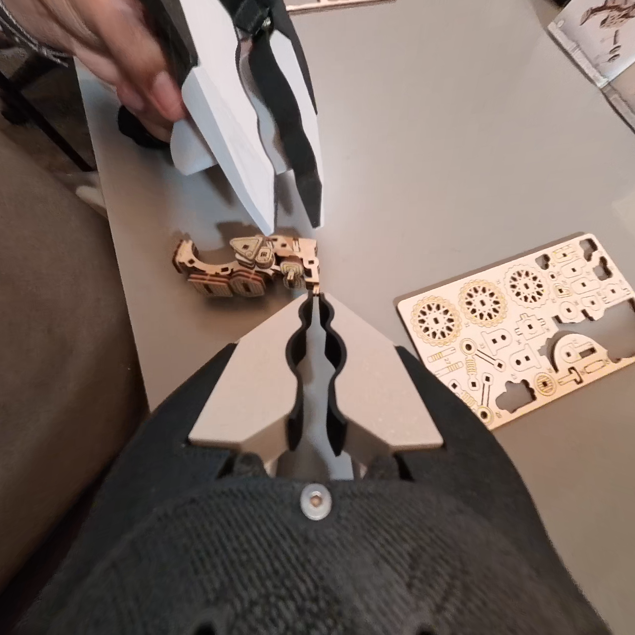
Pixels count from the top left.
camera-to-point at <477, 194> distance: 8 inches
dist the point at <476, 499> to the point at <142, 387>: 8 inches
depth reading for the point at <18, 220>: 6 inches
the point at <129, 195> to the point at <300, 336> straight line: 7 inches
